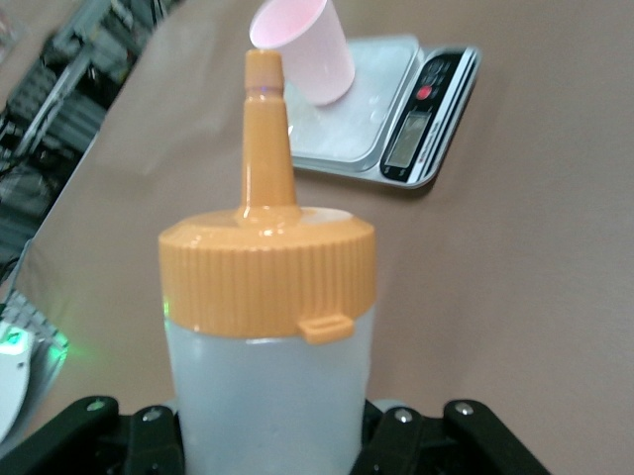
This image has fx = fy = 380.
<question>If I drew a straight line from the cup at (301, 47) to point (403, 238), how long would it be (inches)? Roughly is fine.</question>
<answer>7 inches.</answer>
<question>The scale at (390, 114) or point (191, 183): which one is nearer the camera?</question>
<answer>The scale at (390, 114).</answer>
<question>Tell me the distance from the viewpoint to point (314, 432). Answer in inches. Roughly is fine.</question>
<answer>4 inches.</answer>
